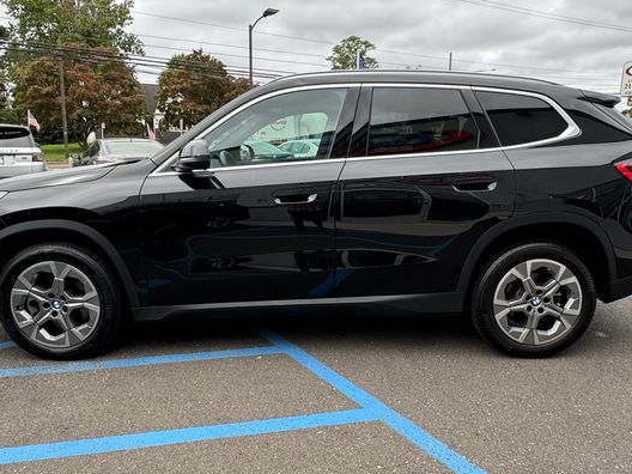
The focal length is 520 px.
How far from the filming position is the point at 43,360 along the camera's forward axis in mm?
3436

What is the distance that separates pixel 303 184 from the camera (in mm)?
3241

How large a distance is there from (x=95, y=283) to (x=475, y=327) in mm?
2500

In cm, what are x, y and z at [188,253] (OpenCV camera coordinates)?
(-80, 10, 326)

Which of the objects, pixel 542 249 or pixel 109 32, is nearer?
pixel 542 249

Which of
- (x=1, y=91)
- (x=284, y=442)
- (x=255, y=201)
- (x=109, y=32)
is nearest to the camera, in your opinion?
(x=284, y=442)

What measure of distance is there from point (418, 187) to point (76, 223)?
7.03ft

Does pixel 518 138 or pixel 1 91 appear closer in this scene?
pixel 518 138

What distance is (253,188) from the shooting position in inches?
127

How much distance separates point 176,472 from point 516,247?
2426 mm

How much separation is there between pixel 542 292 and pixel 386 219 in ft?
3.74

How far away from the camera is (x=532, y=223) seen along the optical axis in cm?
333

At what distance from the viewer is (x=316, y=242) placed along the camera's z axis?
3.29 m

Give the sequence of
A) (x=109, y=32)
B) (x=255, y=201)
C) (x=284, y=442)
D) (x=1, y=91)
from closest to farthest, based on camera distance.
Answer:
(x=284, y=442)
(x=255, y=201)
(x=1, y=91)
(x=109, y=32)

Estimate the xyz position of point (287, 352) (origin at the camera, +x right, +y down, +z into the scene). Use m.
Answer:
(-0.19, 0.79, 3.60)

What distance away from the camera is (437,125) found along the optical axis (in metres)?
3.41

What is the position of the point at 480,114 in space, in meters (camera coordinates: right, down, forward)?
(1.08, -0.80, 3.44)

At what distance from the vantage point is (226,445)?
8.27 feet

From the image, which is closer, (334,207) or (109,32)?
(334,207)

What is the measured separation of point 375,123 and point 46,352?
2600mm

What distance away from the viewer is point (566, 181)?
334cm

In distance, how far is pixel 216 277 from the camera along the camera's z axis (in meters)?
3.30

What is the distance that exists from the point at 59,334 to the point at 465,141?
9.61 ft
